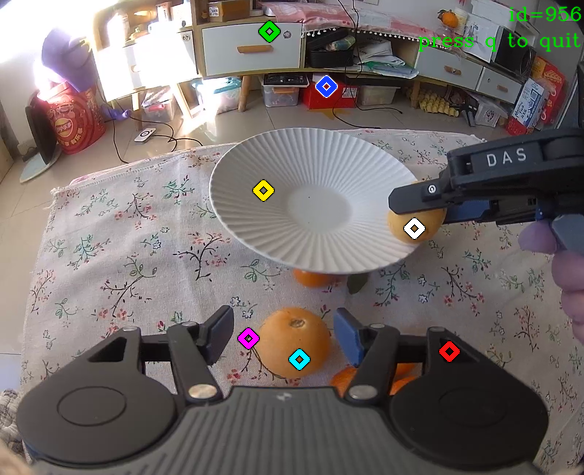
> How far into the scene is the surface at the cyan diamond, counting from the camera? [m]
Roughly 0.149 metres.
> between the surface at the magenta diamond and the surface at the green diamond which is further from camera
It would be the surface at the green diamond.
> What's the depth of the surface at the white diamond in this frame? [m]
The surface at the white diamond sits about 0.170 metres away.
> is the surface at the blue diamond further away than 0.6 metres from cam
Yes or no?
yes
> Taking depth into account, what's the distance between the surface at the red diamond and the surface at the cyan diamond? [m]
approx 0.091 metres
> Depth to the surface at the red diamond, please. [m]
It's 0.077 metres away.
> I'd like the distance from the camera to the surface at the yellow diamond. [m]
0.270 metres.
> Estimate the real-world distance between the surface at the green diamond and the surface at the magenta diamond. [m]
Approximately 1.007 metres.
